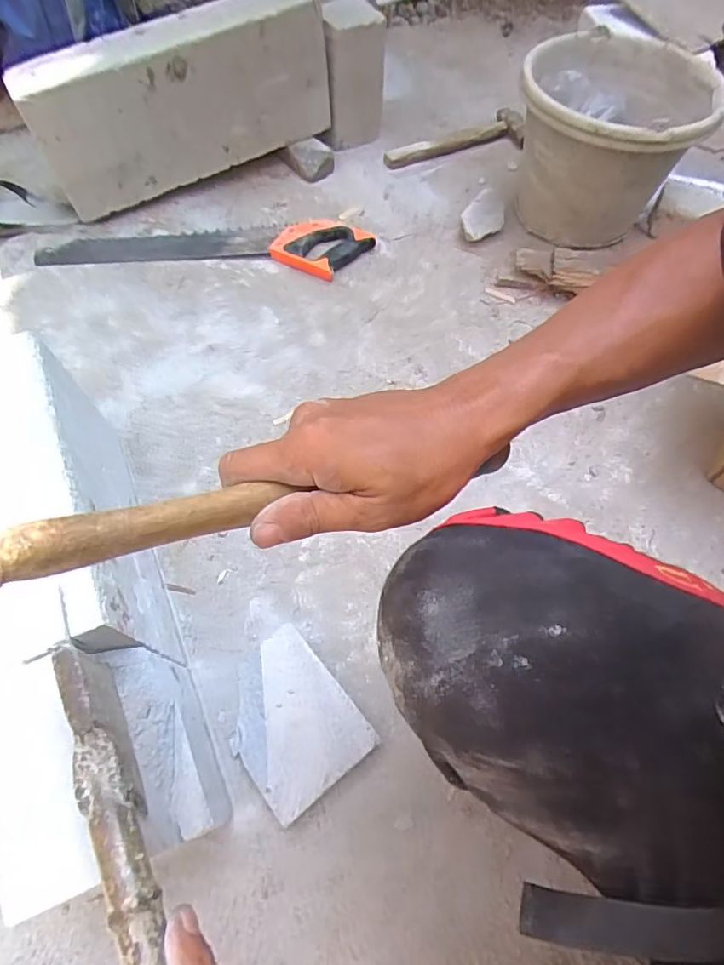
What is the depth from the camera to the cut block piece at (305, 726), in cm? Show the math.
Opposite edges: (249, 652), (346, 774)
Actual span across the line of sight ≈ 16.0 cm
Span in the image = √((346 − 249)² + (774 − 652)²) = 156 px
Focal length ≈ 540 px
Depth = focal length × actual span ÷ span in the image = 540 × 16.0 ÷ 156 = 55.4 cm
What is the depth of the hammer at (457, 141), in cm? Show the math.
Opposite edges: (384, 153), (523, 129)
Actual span across the line of sight ≈ 27.6 cm
Span in the image = √((523 − 384)² + (153 − 129)²) = 141 px
Depth = focal length × actual span ÷ span in the image = 540 × 27.6 ÷ 141 = 105.7 cm
